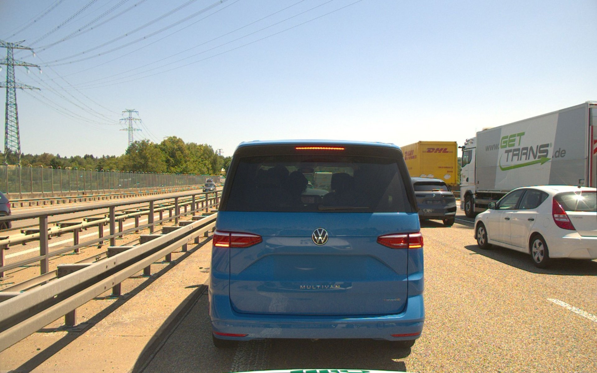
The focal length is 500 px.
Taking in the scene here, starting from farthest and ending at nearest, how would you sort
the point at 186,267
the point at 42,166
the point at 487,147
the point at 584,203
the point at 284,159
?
the point at 42,166 → the point at 487,147 → the point at 584,203 → the point at 186,267 → the point at 284,159

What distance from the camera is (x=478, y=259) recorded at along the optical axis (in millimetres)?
10239

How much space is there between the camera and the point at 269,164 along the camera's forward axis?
13.4 feet

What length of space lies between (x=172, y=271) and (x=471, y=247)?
738 centimetres

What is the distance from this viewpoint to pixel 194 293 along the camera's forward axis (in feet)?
21.6

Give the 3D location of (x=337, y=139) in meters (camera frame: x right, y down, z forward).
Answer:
(0.31, -0.37, 4.50)

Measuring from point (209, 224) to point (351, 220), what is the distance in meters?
7.42

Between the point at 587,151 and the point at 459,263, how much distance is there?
270 inches

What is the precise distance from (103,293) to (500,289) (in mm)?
5436

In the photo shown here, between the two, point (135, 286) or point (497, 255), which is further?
point (497, 255)

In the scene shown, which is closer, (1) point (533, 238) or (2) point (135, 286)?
(2) point (135, 286)

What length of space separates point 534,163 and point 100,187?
187 feet

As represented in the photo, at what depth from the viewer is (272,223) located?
4.00m

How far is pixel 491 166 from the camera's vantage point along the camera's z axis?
2033cm

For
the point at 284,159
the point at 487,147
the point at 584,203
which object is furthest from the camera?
the point at 487,147

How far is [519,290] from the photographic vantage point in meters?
7.24

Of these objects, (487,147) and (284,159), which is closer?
(284,159)

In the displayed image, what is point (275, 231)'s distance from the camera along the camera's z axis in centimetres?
401

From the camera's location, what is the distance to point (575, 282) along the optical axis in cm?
798

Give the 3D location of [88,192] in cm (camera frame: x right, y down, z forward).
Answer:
(-2517, 105, 5872)

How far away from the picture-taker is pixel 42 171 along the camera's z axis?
4817cm

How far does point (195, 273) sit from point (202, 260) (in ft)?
4.22

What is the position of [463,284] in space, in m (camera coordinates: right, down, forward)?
(2.45, 1.47, 7.69)
